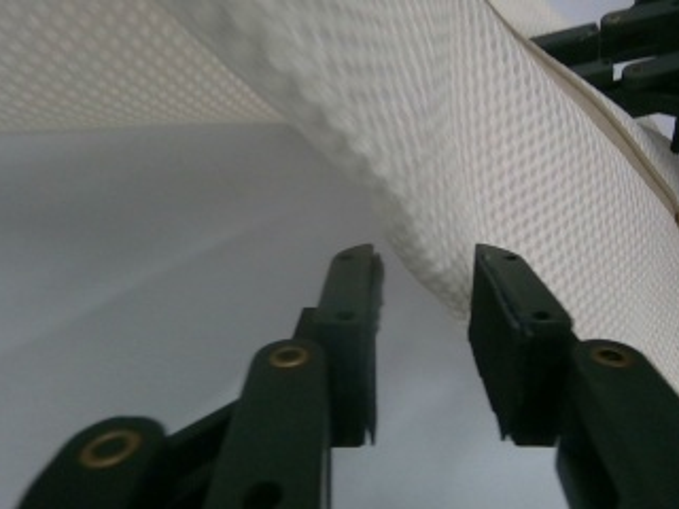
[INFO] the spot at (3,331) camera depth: 14.1 centimetres
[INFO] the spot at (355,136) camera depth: 8.1 centimetres
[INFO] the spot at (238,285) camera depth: 16.7 centimetres
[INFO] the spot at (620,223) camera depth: 14.8 centimetres
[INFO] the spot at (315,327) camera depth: 7.6 centimetres
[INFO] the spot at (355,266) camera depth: 9.4 centimetres
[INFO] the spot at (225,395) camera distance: 14.9 centimetres
